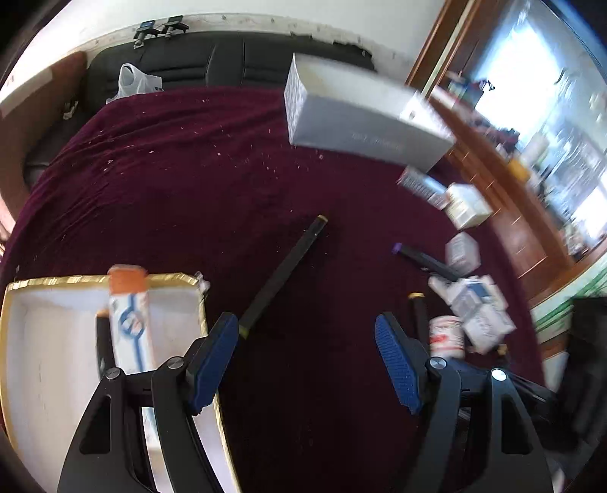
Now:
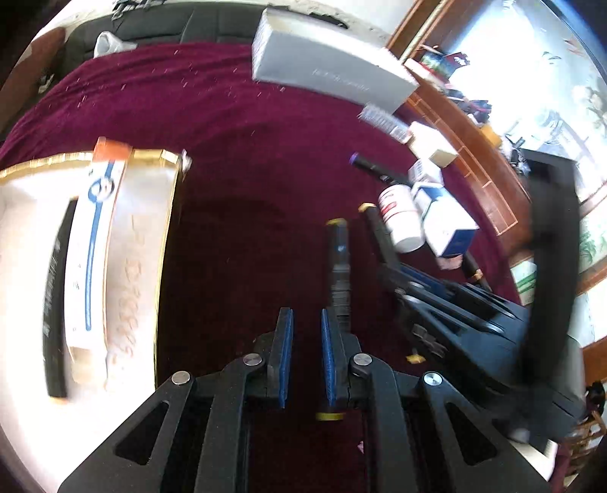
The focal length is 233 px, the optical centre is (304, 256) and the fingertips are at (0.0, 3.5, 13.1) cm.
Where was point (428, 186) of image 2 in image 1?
[468, 282]
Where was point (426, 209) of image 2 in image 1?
[471, 310]
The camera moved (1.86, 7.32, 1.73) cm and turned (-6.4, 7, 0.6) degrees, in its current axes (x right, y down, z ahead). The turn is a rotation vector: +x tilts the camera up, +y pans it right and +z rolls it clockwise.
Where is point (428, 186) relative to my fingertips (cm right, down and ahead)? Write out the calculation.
Match in image 1: (468, 282)
Lens distortion: too large to triangulate
Estimated depth: about 20.7 cm
Right of the camera: about 12.7 cm
Down from the camera: about -7.2 cm
From the fingertips = (right, down, depth) - fingertips = (12.7, -7.2, 20.7) - (0.0, 3.5, 13.1) = (12.7, -10.7, 7.6) cm
Between the fingers? no
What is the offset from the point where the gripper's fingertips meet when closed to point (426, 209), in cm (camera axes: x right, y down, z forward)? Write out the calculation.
Match in image 1: (471, 310)
Lens distortion: too large to triangulate
Estimated depth: about 19.6 cm
Right of the camera: about 11.6 cm
Down from the camera: about -4.5 cm
From the fingertips = (right, down, depth) - fingertips = (11.6, -4.5, 19.6) - (0.0, 3.5, 13.1) = (11.6, -8.0, 6.5) cm
Between the fingers? no
